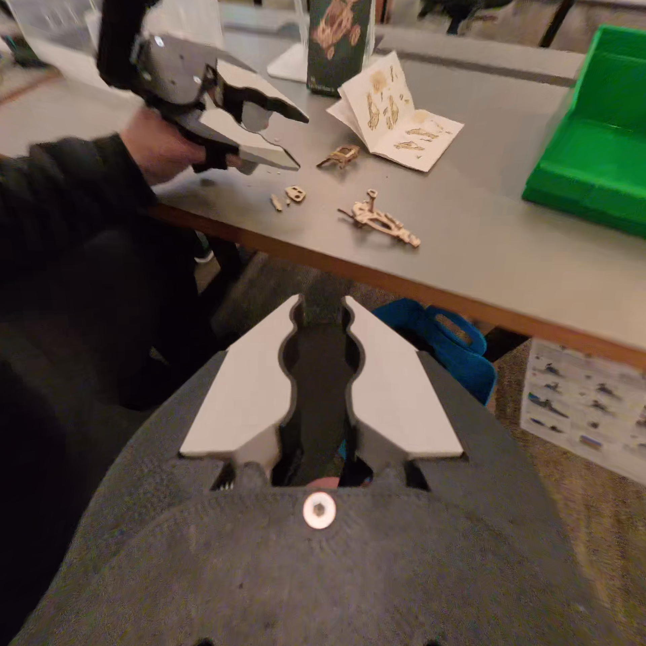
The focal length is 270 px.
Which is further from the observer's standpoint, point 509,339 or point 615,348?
point 509,339

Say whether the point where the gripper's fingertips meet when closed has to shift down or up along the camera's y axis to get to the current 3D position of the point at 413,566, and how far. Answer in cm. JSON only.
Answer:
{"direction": "down", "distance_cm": 5.3}

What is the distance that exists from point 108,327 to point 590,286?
1.859ft

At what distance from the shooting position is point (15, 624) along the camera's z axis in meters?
0.183

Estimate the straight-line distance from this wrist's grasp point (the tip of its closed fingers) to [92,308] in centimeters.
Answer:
34.1

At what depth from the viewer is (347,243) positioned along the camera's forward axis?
31.8cm

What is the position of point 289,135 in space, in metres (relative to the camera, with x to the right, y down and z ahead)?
(-0.054, -0.299, 0.431)

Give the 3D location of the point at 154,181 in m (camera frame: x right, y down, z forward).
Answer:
(-0.193, -0.163, 0.311)

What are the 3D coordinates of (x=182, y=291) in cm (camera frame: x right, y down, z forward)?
(-24.8, -5.6, 47.9)

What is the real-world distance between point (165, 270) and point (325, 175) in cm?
28.5

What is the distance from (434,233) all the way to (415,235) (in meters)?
0.024

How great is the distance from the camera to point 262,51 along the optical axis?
0.594 metres

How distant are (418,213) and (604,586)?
1.050 meters

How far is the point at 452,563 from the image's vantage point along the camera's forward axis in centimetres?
4.3

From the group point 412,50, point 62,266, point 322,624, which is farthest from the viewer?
point 412,50

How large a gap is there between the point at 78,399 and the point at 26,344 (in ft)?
0.252

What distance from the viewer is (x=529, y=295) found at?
0.282m

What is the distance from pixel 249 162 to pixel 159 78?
98mm

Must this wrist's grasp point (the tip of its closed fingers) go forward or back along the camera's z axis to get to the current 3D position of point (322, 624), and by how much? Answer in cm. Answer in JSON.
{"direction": "back", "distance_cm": 11.5}

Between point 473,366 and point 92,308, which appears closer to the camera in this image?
point 92,308

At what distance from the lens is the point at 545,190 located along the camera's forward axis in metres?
0.324

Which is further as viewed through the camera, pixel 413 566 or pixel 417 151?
pixel 417 151

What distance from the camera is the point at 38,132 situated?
0.431 metres

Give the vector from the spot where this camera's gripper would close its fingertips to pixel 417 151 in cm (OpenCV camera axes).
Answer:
(13.9, -23.8, 24.9)

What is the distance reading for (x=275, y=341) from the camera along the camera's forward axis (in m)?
0.098

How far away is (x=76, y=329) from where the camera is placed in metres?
0.321

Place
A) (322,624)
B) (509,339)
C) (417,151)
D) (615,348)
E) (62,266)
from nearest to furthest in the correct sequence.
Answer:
(322,624), (615,348), (62,266), (417,151), (509,339)
